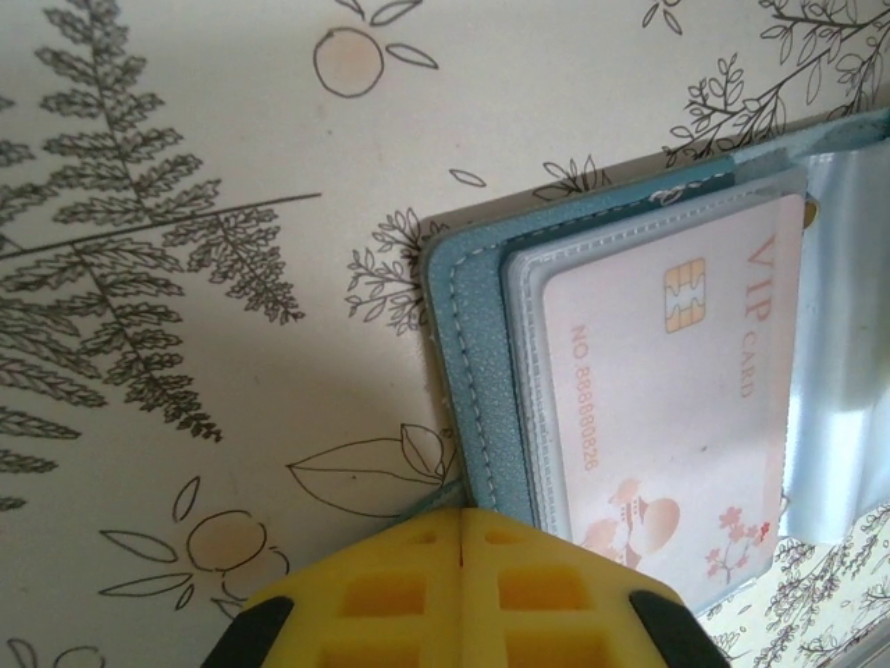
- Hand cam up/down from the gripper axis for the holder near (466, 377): up
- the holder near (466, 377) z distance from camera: 8.1 cm
